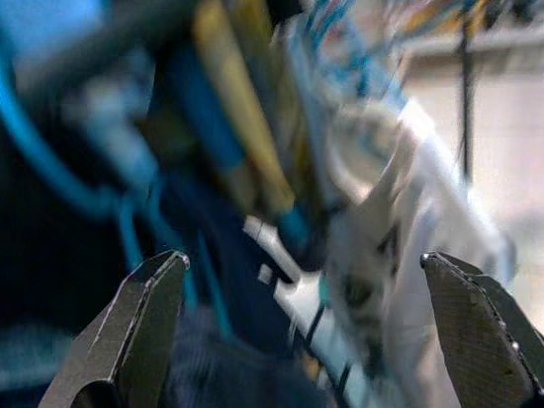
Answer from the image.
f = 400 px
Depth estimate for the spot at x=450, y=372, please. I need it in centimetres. Around 9.5 centimetres
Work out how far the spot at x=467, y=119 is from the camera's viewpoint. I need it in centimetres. Around 75.2 centimetres
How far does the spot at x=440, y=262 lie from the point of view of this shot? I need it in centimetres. Around 10.4 centimetres
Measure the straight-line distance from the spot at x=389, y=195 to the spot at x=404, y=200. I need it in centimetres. Around 2.2 centimetres
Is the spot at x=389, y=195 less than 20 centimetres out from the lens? No
